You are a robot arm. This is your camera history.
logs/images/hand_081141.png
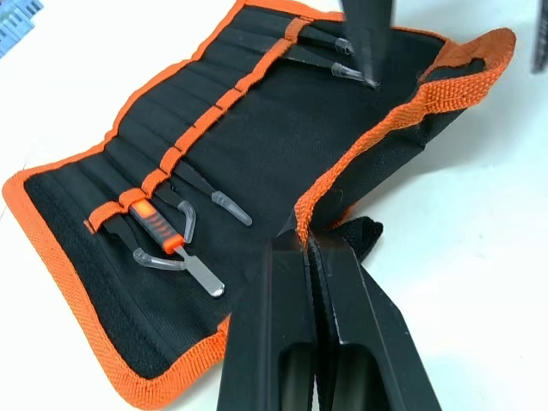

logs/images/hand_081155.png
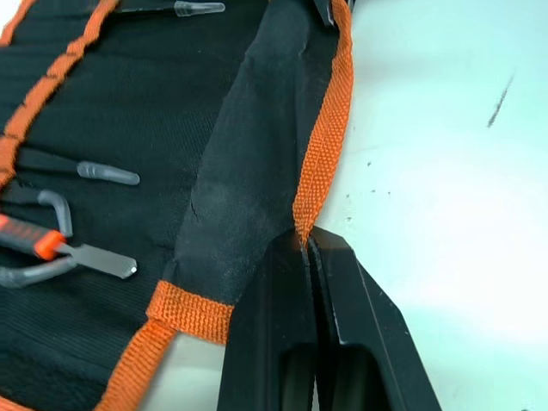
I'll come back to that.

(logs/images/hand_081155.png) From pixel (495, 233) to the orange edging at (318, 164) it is 5.2 cm.
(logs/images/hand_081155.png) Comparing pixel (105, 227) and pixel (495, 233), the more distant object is pixel (105, 227).
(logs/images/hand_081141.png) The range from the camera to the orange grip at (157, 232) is 14.6 cm.
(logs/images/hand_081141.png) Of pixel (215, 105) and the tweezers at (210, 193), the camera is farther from pixel (215, 105).
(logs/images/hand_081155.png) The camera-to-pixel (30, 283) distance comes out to 10.0 cm.
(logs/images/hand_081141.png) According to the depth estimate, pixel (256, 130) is 17.2 cm from the camera.
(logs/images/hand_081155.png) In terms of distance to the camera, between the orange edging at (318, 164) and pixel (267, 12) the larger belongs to pixel (267, 12).
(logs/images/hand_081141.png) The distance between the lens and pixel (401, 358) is 5.6 cm.
